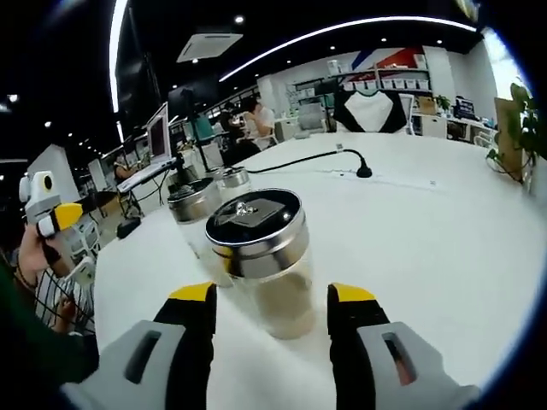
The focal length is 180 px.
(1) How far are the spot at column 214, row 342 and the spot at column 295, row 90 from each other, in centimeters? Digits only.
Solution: 623.4
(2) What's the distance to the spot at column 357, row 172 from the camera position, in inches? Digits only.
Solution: 14.5
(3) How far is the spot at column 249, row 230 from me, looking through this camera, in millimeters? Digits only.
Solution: 79
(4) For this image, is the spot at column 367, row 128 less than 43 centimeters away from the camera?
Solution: no
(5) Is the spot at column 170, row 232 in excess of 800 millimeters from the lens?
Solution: no
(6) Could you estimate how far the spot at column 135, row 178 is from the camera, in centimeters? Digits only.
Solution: 57.0
